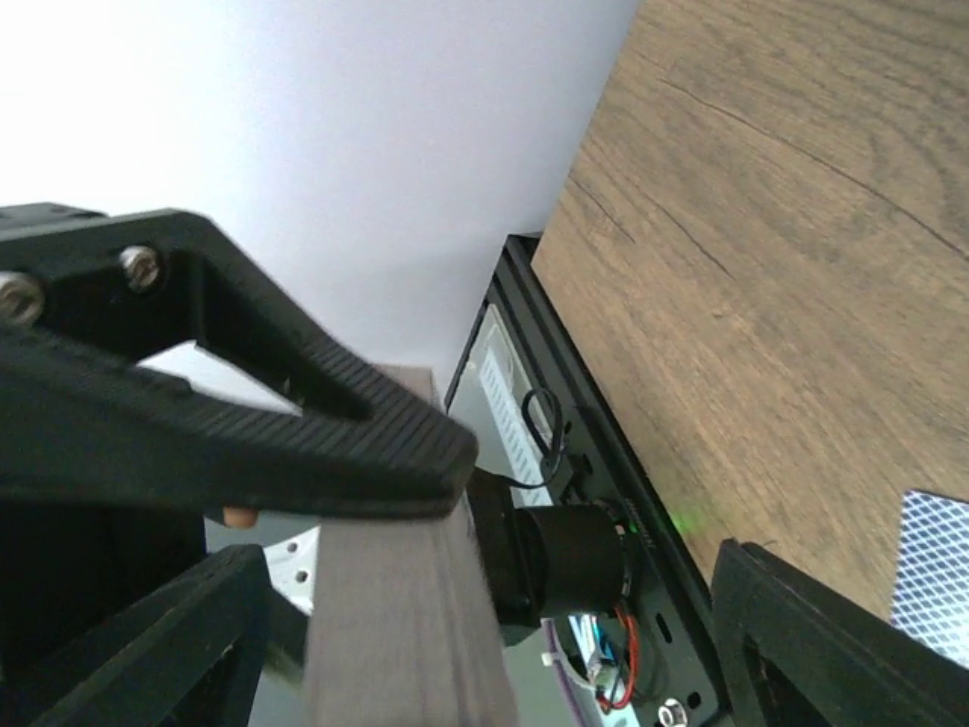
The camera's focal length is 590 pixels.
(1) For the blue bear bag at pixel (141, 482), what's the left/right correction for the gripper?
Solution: Not in frame.
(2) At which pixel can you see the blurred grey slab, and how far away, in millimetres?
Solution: (401, 606), 60 mm
